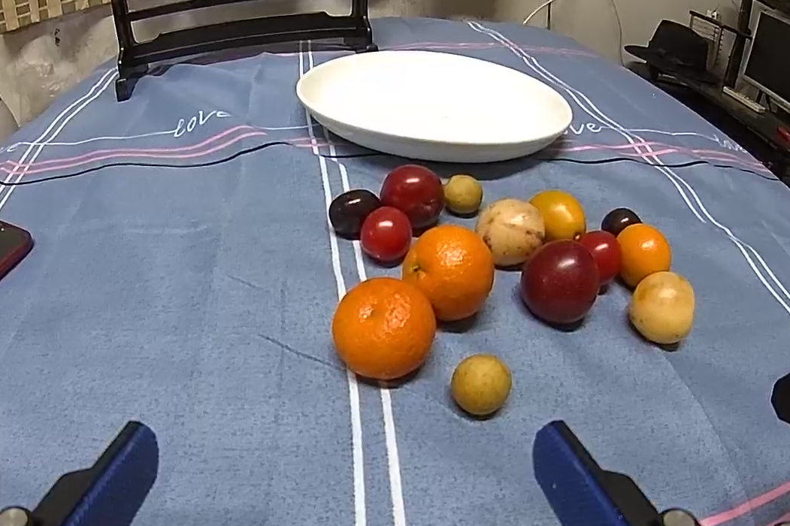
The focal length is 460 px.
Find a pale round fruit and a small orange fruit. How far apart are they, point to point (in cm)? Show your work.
Pale round fruit: at (663, 301), depth ≈ 19.4 cm
Small orange fruit: at (382, 328), depth ≈ 18.5 cm
Gap in the image plane ≈ 14.7 cm
Depth gap = 19.4 - 18.5 = 0.9 cm
Total distance = sqrt(gap in the image plane^2 + depth gap^2) = sqrt(14.7^2 + 0.9^2) = 14.7 cm
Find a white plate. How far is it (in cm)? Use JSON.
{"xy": [400, 101], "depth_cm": 43.1}
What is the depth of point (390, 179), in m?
0.271
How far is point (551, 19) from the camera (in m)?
1.129
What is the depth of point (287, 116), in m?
0.423
